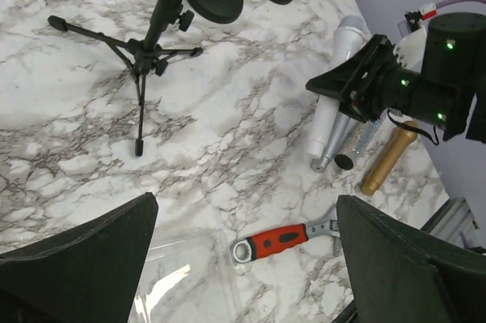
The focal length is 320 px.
Q: If a level laser beam moves upward across the image from its bottom, which of the white microphone located at 347,41 or the red-handled wrench located at 268,243 does it cross first?
A: the red-handled wrench
Q: Which image half, left or right, should the arm drop a lid in so it shares a side with the white microphone located at 347,41?
A: right
Q: In a horizontally mirrored copy of this shot, the white microphone located at 347,41 sits on which side of the red-handled wrench located at 268,243, right or left?
A: left
Q: Compared with the white microphone located at 347,41, does the red-handled wrench located at 268,243 have more room between it and the photo's bottom edge?
A: no
